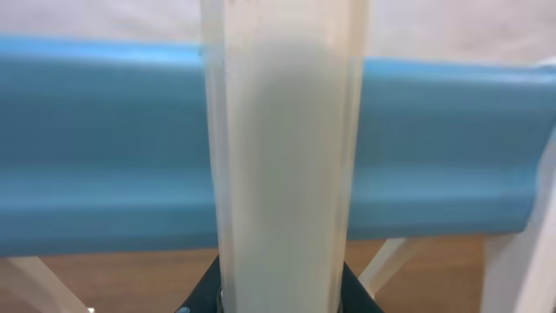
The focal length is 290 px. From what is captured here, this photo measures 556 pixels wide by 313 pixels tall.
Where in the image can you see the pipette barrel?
(282,156)

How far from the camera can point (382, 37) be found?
0.372 meters

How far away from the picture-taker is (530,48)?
15.84 inches

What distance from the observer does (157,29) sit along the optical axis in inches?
12.98

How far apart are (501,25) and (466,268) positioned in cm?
33.0

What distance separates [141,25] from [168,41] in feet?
0.105

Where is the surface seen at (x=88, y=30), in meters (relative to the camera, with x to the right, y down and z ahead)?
(-0.212, -0.144, 0.319)

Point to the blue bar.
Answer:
[103,149]

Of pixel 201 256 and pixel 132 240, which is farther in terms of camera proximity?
pixel 201 256

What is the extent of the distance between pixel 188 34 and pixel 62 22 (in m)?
0.134

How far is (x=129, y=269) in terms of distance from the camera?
8.8 centimetres

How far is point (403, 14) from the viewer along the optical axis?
36.4 centimetres

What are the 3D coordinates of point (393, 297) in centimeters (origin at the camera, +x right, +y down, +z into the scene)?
(13.4, 16.0, 32.4)

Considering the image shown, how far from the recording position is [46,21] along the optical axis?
309 mm

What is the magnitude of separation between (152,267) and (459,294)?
0.339 m

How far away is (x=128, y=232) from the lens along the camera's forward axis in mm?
94

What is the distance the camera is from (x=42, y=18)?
307 mm
